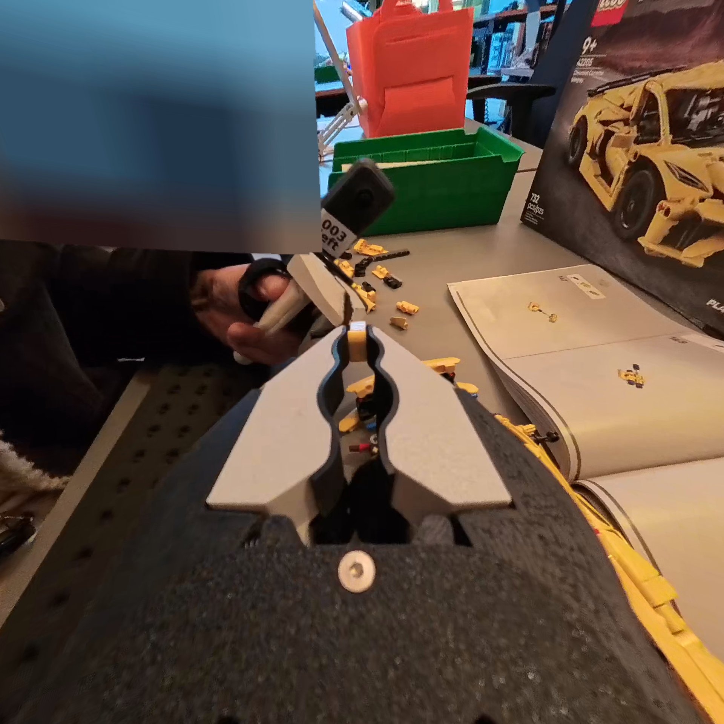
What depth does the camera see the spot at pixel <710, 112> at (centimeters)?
26.4 centimeters.

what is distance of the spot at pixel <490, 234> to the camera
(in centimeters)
48.1 centimeters.

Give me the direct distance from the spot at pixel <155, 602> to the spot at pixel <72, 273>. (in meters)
0.360 meters.

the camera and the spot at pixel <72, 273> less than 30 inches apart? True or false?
True.

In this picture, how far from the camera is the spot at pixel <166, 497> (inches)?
2.5 inches.

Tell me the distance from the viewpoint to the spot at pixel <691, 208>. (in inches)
11.4 inches.

